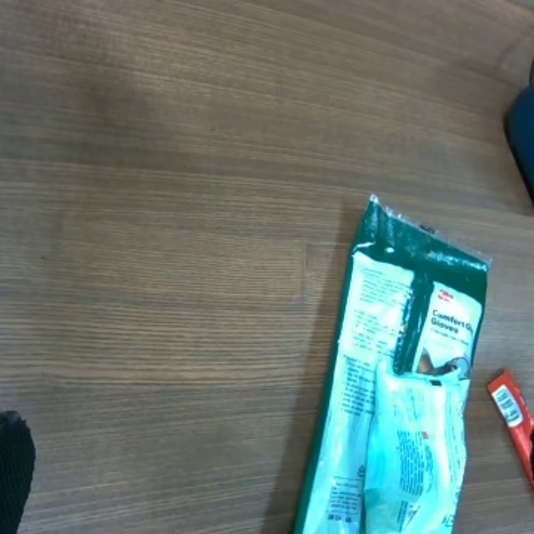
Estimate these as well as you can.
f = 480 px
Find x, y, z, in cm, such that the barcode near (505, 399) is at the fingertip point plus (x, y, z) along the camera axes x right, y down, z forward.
(18.6, 7.7, 30.8)

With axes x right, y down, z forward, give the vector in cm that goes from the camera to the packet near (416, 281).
(10.1, 1.0, 36.9)

